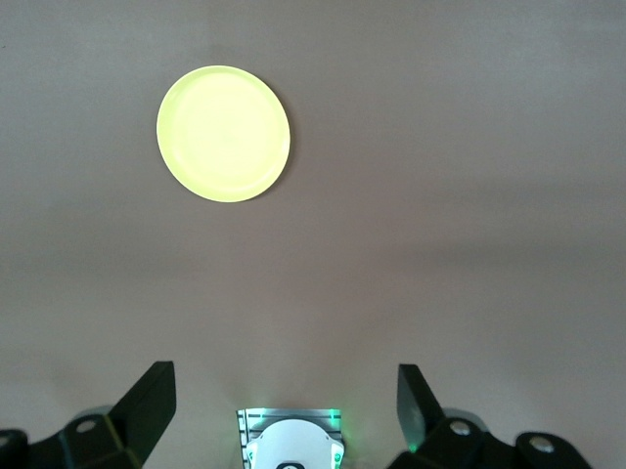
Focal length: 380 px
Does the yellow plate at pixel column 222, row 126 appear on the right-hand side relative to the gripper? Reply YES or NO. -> NO
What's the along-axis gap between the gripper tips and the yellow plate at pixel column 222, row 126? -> 395 mm
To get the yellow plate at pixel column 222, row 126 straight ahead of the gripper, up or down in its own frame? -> up
